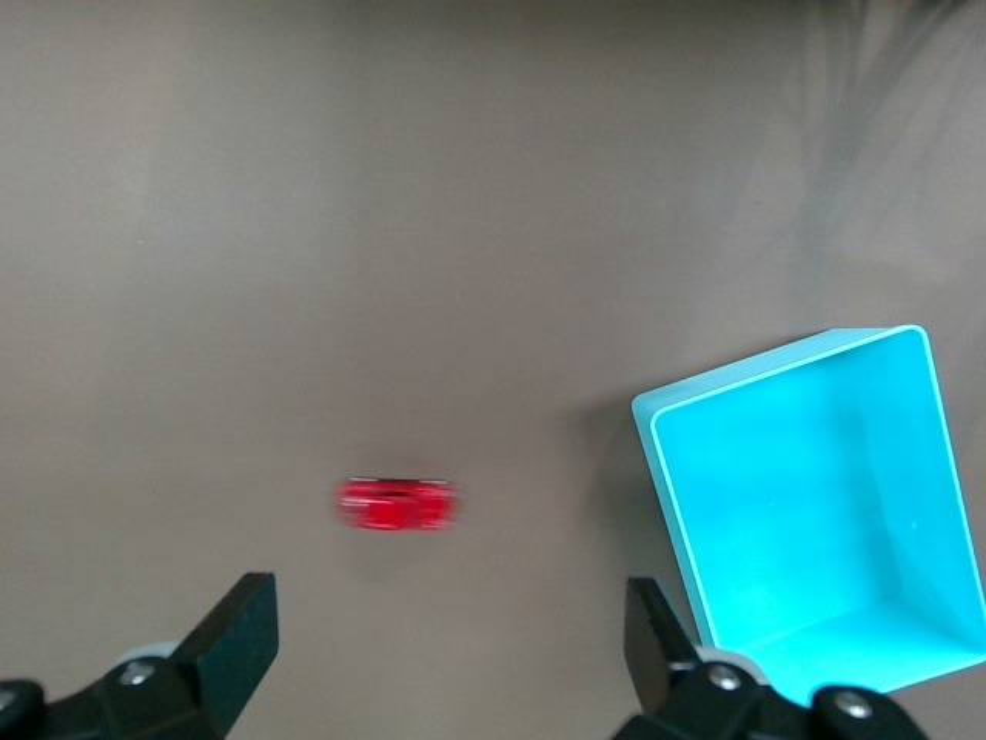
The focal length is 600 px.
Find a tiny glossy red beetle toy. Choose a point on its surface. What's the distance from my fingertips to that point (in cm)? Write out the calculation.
Where the fingertips would meet: pixel (457, 589), depth ~ 16.4 cm
Tiny glossy red beetle toy: pixel (398, 503), depth ~ 56.8 cm
Ahead = object depth - fingertip depth = 56.8 - 16.4 = 40.4 cm
Right of the fingertips ~ -8.3 cm
Down from the fingertips ~ 6.5 cm
Total distance = sqrt(ahead**2 + right**2 + down**2) = sqrt(40.4**2 + (-8.3)**2 + 6.5**2) = 41.8 cm
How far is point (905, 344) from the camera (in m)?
0.509
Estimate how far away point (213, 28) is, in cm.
51.7
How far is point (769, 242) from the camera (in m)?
0.566
